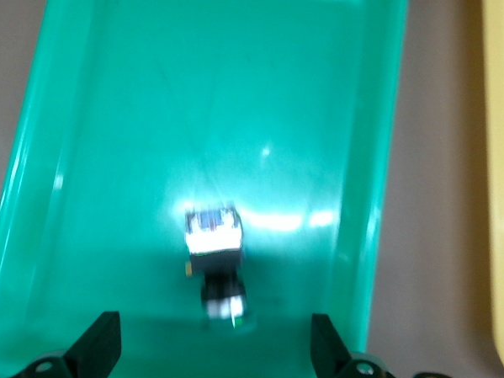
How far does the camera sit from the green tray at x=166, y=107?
Approximately 9.7 in.
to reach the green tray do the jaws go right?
no
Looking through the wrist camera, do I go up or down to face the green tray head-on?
I'd say up.
